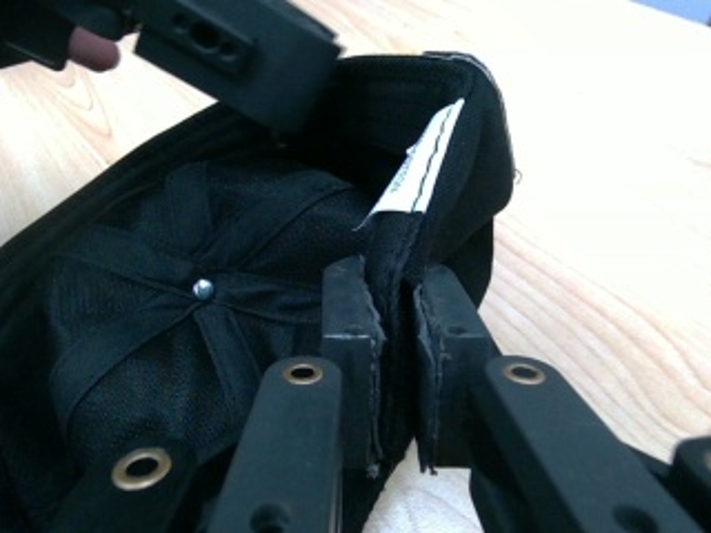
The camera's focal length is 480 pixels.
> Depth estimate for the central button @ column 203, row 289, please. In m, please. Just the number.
0.182
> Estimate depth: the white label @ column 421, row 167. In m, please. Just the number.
0.107
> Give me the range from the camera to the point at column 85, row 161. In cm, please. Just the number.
28.3
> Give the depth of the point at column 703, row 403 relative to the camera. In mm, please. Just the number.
189
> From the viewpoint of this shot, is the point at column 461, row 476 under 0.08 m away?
no
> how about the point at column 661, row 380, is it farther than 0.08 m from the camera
yes
